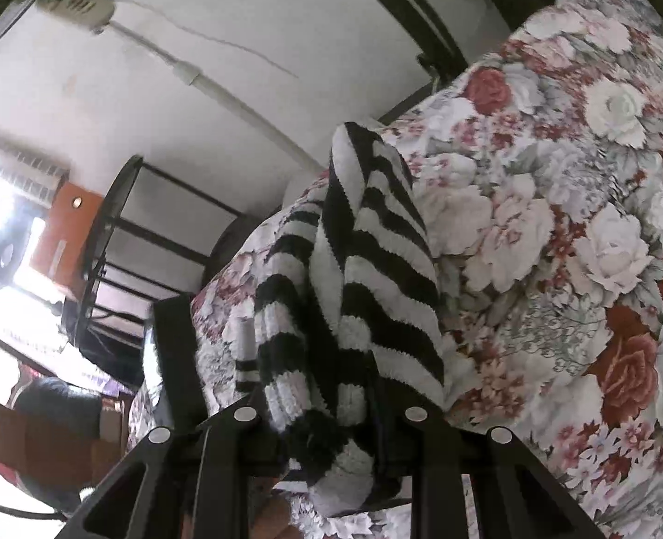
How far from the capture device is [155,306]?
17.8cm

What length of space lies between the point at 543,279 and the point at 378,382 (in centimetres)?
18.1

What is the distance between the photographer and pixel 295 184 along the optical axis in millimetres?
788

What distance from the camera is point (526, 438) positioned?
139mm

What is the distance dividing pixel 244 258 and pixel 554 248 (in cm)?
44.2

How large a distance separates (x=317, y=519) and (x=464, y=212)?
14.07 inches

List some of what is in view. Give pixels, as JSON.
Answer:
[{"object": "white wall", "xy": [246, 28]}]

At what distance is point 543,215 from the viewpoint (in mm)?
193

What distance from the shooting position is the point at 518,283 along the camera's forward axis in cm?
19.7

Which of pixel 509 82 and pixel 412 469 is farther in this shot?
pixel 509 82

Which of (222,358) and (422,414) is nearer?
(422,414)

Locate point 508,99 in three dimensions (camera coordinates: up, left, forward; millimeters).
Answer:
(181, -183, 216)

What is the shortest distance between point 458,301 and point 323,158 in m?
0.602

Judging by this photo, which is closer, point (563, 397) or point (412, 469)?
point (412, 469)

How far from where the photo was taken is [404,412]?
7.6 centimetres

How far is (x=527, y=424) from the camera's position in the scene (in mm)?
145

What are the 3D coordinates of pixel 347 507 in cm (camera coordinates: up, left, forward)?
(-7.8, -0.6, 7.0)

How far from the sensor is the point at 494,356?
19.3cm
